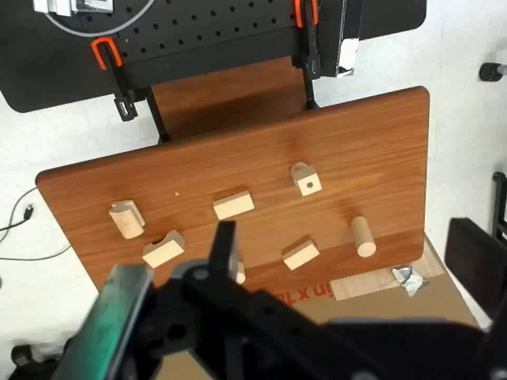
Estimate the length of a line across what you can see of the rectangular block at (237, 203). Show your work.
Real span ≈ 6.1 cm
Opposite edges: (215, 211), (251, 199)
Apparent span = √((251 - 215)² + (211 - 199)²) = 38 px
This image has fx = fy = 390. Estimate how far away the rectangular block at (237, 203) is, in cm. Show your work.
Depth = focal length × real span / apparent span = 390 × 6.1 / 38 = 62.6 cm
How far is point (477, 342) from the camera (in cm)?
8.7
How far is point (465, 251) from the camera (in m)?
0.146
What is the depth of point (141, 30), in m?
0.502
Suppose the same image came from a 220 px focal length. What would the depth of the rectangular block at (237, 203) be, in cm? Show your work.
Depth = focal length × real span / apparent span = 220 × 6.1 / 38 = 35.3 cm
